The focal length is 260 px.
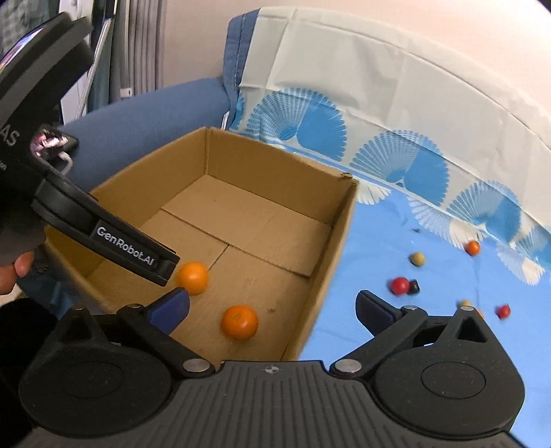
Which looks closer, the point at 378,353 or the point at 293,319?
the point at 378,353

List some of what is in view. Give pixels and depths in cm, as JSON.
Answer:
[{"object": "open cardboard box", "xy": [276, 176], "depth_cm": 42.8}]

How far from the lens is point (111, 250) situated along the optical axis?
0.126 meters

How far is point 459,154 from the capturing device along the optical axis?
0.513m

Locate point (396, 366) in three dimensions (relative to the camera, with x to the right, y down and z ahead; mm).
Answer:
(31, 34, 54)

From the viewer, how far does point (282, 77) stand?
0.569m

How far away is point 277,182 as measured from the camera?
1.420 ft

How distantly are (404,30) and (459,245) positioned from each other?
1.807ft

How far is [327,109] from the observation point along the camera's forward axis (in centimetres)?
58.0

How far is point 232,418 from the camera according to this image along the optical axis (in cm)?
4.0

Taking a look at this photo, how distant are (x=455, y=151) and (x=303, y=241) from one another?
48.2 centimetres

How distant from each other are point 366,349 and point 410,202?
1.920 feet

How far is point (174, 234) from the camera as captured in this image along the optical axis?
0.365m

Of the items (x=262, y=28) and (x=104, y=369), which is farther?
(x=262, y=28)

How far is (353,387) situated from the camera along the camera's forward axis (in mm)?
49

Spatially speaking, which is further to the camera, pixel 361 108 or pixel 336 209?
pixel 361 108

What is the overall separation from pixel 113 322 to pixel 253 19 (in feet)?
2.467

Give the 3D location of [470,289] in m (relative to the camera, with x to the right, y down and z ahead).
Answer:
(0.398, 0.118, 0.400)
